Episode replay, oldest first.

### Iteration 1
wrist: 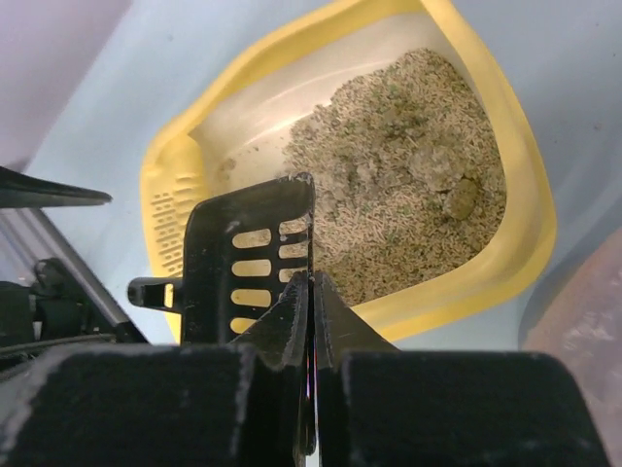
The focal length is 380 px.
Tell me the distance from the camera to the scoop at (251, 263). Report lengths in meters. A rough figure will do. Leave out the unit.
0.19

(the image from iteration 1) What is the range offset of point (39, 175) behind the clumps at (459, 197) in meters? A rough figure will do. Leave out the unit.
0.27


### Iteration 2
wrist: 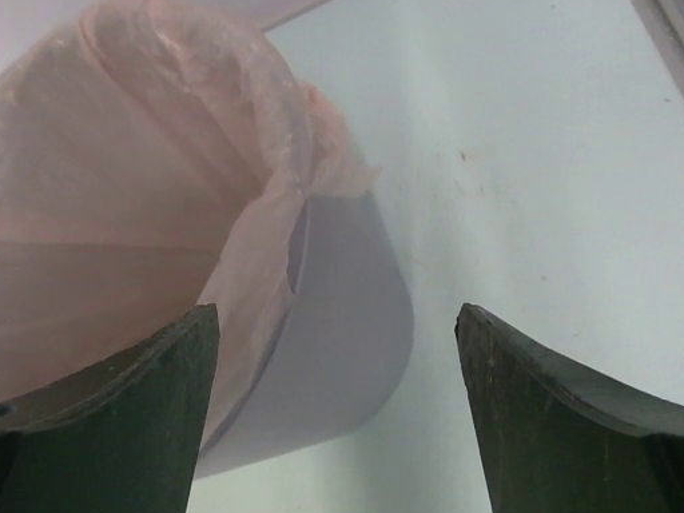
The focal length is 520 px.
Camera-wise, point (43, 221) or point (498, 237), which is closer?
point (43, 221)


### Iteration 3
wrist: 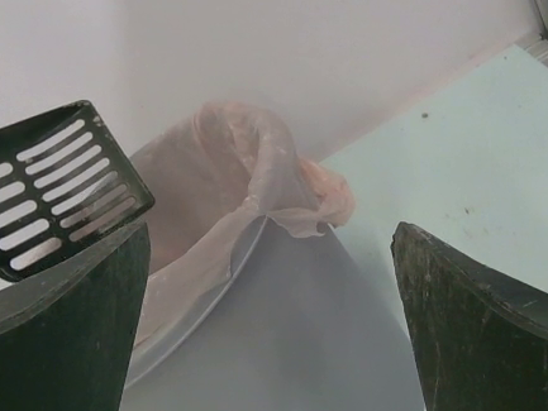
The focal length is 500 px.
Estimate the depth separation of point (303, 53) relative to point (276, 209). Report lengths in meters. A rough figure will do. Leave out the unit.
0.41

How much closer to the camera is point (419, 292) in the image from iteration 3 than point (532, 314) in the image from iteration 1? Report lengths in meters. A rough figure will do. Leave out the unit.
0.22


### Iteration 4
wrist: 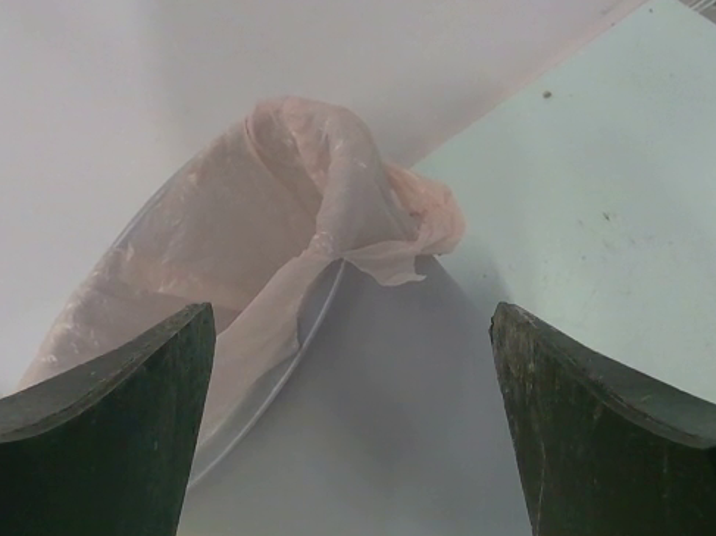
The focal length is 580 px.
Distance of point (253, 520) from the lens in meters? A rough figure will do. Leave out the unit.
0.25

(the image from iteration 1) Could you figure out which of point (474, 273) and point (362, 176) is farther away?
point (362, 176)

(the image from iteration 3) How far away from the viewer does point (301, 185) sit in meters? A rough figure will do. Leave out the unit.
0.30

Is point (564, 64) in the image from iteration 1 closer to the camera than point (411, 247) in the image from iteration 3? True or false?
False.

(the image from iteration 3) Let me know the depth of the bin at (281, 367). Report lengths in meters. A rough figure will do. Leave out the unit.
0.30

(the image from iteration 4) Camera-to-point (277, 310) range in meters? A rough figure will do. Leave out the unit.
0.21

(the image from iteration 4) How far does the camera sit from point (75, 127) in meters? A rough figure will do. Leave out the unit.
0.65

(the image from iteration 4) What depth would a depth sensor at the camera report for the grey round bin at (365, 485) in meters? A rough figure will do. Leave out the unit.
0.27

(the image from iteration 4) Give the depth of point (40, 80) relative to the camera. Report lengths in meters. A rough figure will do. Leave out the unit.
0.61

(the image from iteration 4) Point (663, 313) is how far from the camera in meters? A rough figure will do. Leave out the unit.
0.40

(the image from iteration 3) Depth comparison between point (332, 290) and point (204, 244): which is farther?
point (332, 290)

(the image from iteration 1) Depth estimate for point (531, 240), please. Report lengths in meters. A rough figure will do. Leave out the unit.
0.24

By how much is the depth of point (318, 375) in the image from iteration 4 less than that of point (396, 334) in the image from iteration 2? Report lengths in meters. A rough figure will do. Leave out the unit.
0.22

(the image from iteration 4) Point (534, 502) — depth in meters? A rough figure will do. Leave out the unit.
0.12

